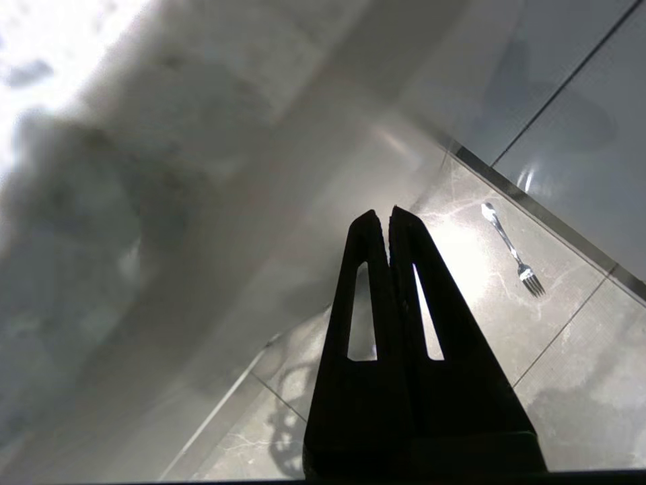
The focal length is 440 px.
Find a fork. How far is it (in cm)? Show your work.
Location: (524, 270)
Opposite edges: (482, 203), (539, 296)
Apparent size = √((539 − 482)² + (296 − 203)²) = 109 px
True size ≈ 22.0 cm
Depth = focal length × true size ÷ apparent size = 440 × 22.0 ÷ 109 = 88.8 cm
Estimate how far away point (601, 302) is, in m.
0.859
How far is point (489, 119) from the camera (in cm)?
59.5
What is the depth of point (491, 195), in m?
0.893
